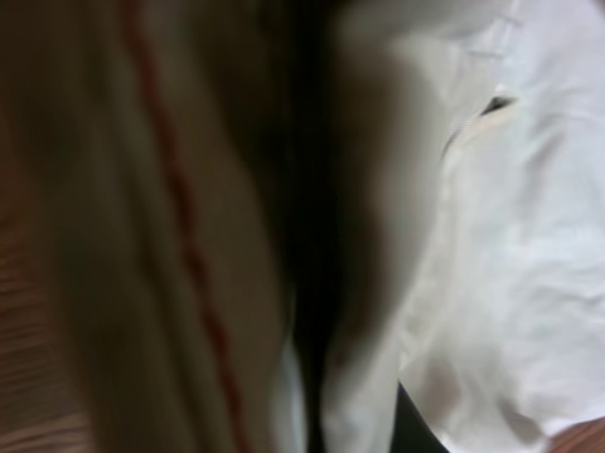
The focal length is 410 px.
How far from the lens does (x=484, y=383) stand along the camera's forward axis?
0.979 feet

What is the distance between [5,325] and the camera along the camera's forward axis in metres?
0.194

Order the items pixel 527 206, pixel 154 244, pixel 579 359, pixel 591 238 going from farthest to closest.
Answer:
pixel 579 359, pixel 591 238, pixel 527 206, pixel 154 244

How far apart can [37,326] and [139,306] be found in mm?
44

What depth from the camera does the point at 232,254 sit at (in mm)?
218

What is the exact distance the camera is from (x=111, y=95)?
19.1 centimetres

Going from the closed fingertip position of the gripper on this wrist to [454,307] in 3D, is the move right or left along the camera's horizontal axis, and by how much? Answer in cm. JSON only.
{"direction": "right", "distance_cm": 9.8}

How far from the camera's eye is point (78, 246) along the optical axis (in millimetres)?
199

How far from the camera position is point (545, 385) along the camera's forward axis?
1.071ft

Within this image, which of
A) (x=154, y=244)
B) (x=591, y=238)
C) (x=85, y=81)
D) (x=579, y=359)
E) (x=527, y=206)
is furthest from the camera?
(x=579, y=359)

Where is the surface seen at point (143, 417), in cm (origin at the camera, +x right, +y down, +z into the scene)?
(-8.4, 10.1, 22.0)

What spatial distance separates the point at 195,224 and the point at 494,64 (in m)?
0.203

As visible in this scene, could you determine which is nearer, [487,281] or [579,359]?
[487,281]

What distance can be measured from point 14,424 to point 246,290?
0.411 ft

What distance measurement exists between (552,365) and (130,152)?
349 millimetres

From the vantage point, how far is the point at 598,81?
27.6cm

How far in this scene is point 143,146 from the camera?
0.198 m

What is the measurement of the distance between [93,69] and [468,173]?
0.214m

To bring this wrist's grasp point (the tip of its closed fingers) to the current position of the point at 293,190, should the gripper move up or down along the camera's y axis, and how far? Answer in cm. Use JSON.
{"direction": "up", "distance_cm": 5.3}

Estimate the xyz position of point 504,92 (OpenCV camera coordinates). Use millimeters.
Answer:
(130, -86, 253)

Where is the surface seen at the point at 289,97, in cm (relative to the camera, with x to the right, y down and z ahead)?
(-0.7, -6.7, 21.4)

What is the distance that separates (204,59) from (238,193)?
0.067m

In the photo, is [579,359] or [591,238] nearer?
[591,238]

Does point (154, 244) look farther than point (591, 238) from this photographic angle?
No

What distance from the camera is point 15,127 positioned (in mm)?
182

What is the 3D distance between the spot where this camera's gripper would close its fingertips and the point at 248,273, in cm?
13.2

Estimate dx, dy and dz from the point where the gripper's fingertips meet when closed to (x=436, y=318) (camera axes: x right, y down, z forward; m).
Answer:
(0.085, 0.028, 0.174)
